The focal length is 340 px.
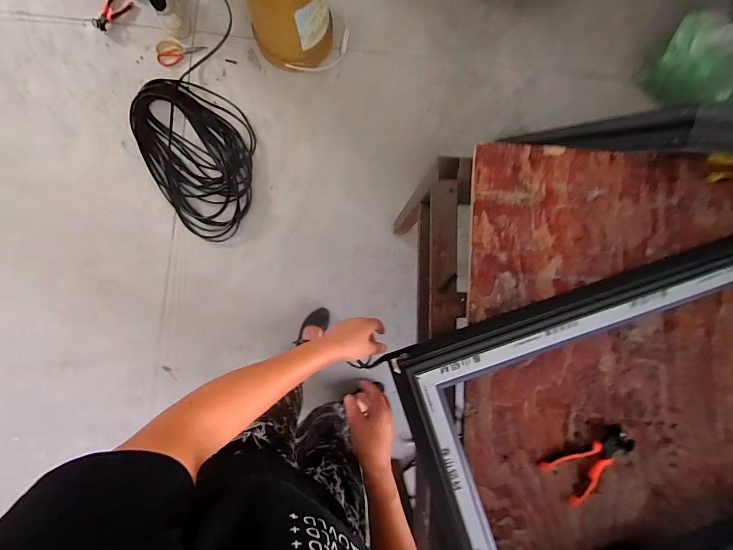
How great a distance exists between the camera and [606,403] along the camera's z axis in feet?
2.171

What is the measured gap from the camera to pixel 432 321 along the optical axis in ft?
2.198

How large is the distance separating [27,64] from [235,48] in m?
0.806

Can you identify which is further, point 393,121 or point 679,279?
point 393,121

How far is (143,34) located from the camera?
1.347m

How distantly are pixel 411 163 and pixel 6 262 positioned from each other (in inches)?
64.73

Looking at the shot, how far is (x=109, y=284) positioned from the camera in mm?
1334

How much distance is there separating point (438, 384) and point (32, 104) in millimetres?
1826

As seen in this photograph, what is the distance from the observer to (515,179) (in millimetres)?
670

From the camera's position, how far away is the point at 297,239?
135.9cm

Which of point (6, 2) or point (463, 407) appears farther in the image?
point (6, 2)

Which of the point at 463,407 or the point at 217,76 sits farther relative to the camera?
the point at 217,76

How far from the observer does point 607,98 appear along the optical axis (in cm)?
137.7

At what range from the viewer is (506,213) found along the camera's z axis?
66.3 centimetres

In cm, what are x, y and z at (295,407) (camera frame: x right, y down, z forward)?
(-15.8, 29.3, 76.1)

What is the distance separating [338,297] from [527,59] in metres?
1.265

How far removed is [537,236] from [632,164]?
0.778 ft

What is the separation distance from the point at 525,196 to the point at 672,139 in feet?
0.840

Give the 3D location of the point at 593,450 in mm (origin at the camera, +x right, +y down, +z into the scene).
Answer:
(410, 317, 620)

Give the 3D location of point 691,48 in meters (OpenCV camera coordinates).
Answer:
(1.160, -0.809, 1.229)

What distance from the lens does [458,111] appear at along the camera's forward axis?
143.1 cm
